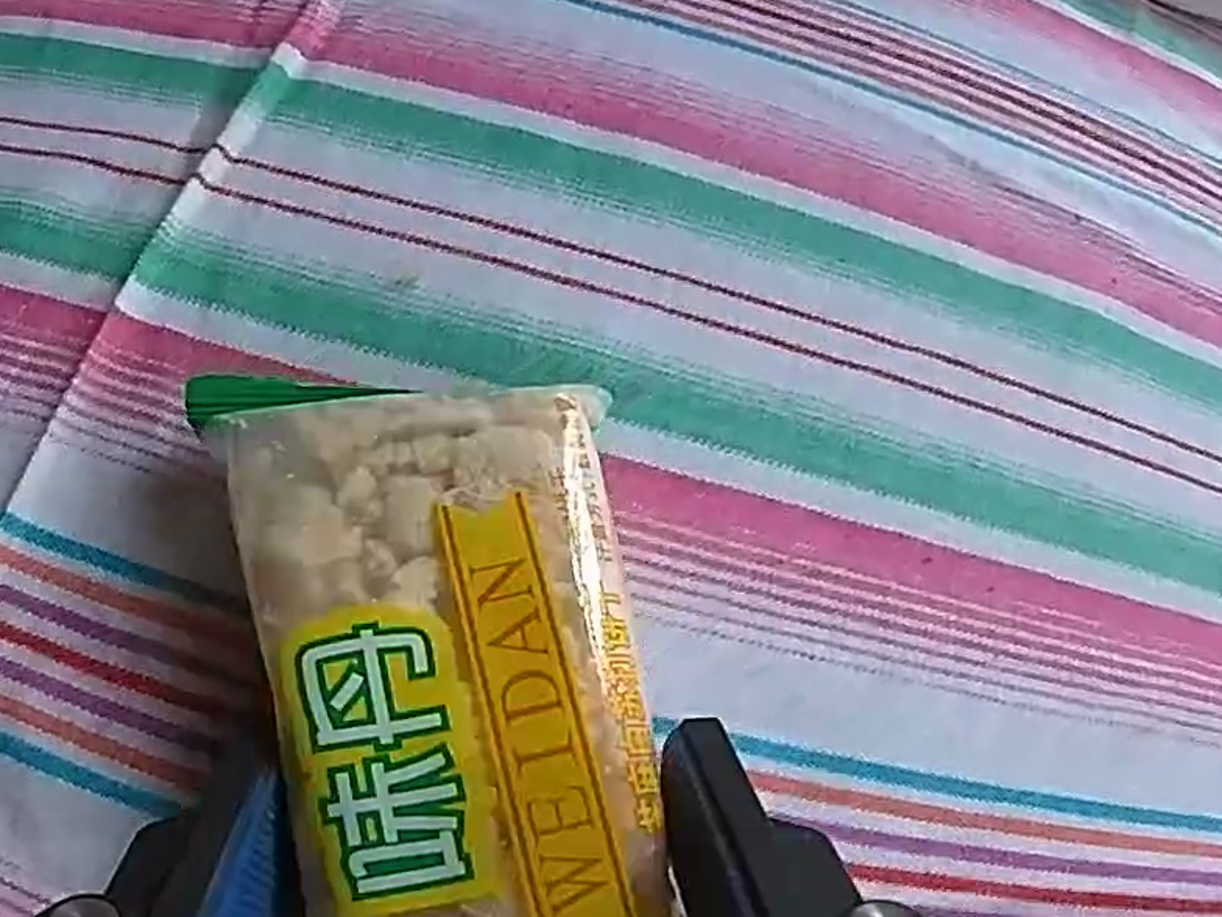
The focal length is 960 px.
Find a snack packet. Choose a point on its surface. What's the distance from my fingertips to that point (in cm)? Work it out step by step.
Where the fingertips would meet: pixel (488, 748), depth ~ 12.9 cm
Snack packet: pixel (427, 546), depth ~ 11.7 cm
Ahead = object depth - fingertip depth = 11.7 - 12.9 = -1.2 cm
Right of the fingertips ~ -0.8 cm
Down from the fingertips ~ -2.9 cm
Straight-line distance = sqrt(ahead**2 + right**2 + down**2) = sqrt((-1.2)**2 + (-0.8)**2 + (-2.9)**2) = 3.2 cm
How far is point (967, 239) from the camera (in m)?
0.177
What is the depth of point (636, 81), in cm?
18.7
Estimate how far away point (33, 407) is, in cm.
14.4
